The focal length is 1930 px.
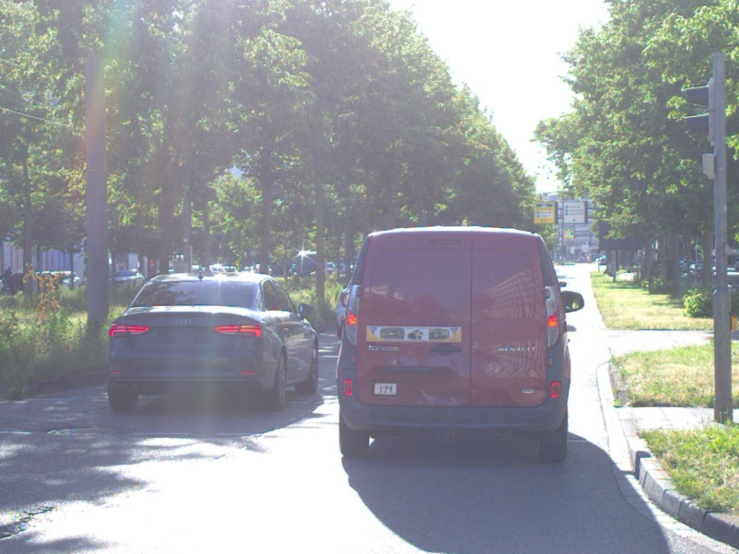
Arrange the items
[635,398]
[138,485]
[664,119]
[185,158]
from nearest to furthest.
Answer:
[138,485] → [635,398] → [185,158] → [664,119]

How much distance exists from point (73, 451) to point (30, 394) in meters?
6.13

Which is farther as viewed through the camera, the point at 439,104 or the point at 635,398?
the point at 439,104

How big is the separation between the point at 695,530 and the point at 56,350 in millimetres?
13580

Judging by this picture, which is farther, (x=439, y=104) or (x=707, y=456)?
(x=439, y=104)

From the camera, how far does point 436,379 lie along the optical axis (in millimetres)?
13736

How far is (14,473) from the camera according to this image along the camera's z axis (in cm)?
1357

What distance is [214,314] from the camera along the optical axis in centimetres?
1816

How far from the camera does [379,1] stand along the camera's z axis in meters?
51.6

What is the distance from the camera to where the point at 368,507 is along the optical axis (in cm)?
1201

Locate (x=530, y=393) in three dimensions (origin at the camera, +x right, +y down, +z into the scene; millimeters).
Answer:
(1146, 824, 13707)

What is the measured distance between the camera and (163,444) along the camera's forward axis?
617 inches

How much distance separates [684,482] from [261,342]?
6.40 metres

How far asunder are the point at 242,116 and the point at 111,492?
70.8 feet

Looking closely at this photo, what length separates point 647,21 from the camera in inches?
2022

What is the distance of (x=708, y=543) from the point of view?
1097 cm

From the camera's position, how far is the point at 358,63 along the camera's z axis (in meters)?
42.4

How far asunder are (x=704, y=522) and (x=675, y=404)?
874 cm

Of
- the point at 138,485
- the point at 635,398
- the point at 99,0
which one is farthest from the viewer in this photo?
the point at 99,0

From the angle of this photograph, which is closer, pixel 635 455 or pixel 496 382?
pixel 496 382

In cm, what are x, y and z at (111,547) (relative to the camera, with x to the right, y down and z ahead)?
(-137, 143, 1031)

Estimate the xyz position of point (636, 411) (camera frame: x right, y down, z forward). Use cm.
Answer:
(271, 135, 1954)

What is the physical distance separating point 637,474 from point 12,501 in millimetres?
4567
